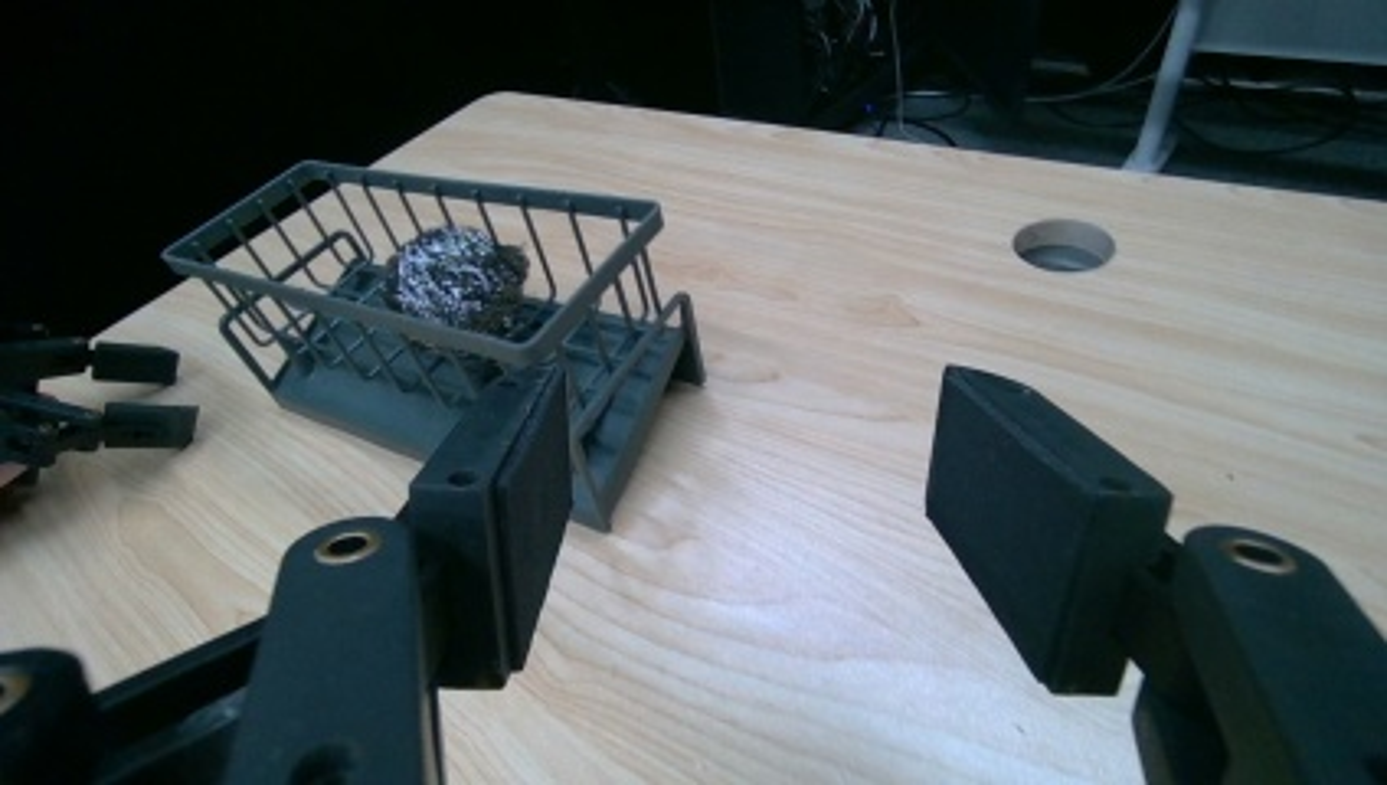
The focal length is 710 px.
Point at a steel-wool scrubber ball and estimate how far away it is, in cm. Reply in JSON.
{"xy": [456, 286], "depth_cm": 28.9}
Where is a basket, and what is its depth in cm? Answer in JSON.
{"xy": [377, 371], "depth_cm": 36.4}
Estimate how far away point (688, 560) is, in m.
0.284
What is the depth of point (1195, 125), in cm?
161.4
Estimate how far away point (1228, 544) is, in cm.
6.5
